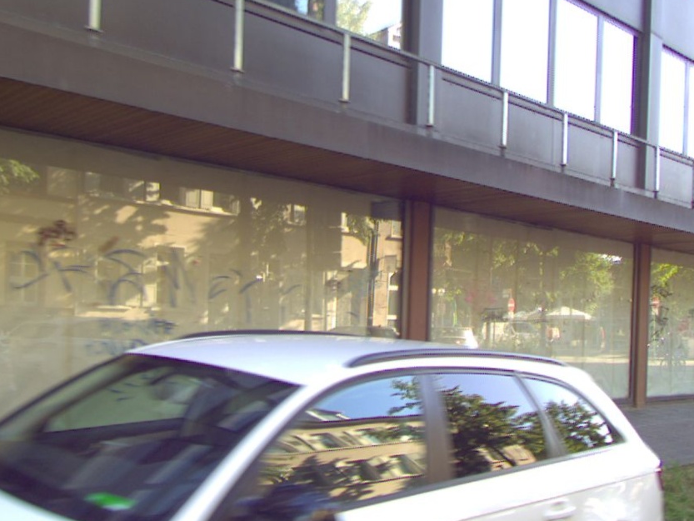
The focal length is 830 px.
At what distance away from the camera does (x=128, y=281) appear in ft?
25.0

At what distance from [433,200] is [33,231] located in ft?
17.7

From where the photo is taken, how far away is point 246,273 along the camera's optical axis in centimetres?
863

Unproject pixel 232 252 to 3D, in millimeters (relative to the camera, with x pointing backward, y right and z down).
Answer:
(-8511, -1183, -70)

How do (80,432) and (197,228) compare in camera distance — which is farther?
(197,228)

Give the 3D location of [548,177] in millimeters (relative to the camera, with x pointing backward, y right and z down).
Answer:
(-10176, 2352, -929)

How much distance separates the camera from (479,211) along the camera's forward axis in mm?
11525

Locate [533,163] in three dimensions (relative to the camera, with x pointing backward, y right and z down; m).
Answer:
(-10.04, 2.15, -1.06)

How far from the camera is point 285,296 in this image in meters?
9.00

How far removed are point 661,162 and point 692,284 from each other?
2.52 metres

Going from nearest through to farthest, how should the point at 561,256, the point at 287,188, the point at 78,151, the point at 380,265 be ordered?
the point at 78,151 → the point at 287,188 → the point at 380,265 → the point at 561,256

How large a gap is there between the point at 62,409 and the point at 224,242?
16.4 feet

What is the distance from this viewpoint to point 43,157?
7.09 metres

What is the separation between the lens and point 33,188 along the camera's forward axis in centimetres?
698

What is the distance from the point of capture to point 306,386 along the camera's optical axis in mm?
2689

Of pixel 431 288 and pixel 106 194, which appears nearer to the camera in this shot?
pixel 106 194

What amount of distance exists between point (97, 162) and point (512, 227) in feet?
21.5

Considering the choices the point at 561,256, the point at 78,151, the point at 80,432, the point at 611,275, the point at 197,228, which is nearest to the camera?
the point at 80,432

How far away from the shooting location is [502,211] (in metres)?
11.9

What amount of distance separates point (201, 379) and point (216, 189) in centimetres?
556

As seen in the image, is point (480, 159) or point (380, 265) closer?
point (480, 159)

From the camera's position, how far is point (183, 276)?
318 inches

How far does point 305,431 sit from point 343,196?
553 cm
